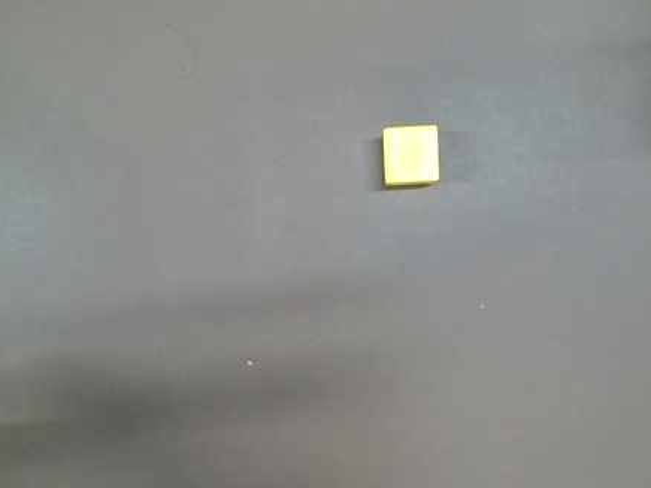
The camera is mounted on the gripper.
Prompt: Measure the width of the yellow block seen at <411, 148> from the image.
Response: ~0.048 m

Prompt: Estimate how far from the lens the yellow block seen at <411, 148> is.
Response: ~0.514 m

